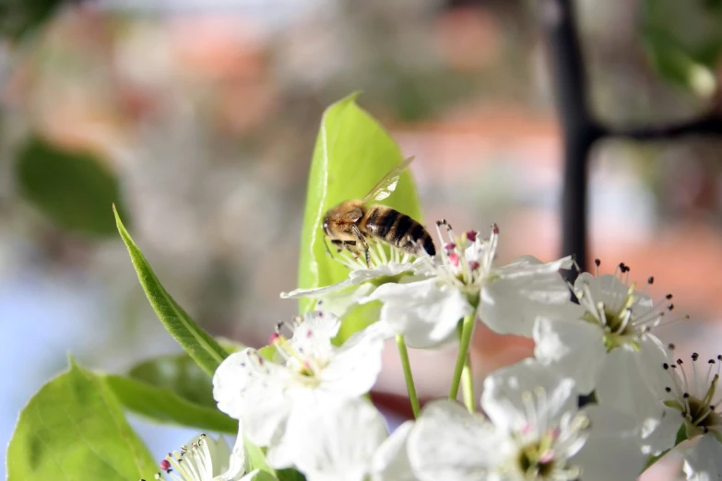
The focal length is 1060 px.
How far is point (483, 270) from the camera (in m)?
0.120
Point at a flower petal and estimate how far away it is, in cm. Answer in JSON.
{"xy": [421, 310], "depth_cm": 11.4}
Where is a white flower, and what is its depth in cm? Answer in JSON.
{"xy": [470, 291], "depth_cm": 11.9}
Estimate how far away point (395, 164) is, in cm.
14.4
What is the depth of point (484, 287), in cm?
11.7
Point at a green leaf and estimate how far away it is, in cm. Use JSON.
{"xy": [345, 181], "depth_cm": 14.1}
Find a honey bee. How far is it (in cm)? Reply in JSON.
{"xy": [376, 222], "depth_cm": 13.8}
